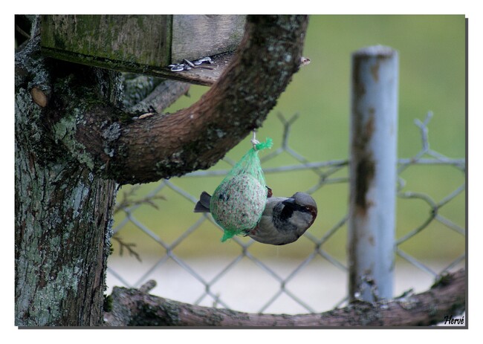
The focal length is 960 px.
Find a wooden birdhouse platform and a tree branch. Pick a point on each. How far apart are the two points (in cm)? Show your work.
Wooden birdhouse platform: pixel (144, 43), depth ≈ 107.6 cm
Tree branch: pixel (351, 314), depth ≈ 126.1 cm
Offset in the image plane ≈ 41.8 cm
Depth offset = 126.1 − 107.6 = 18.5 cm
Total distance = √(offset in the image plane² + depth offset²) = √(41.8² + 18.5²) = 45.7 cm
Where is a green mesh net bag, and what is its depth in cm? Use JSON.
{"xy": [241, 194], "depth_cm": 107.9}
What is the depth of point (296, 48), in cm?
93.5
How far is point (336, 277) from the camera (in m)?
1.710
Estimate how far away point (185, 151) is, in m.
0.988
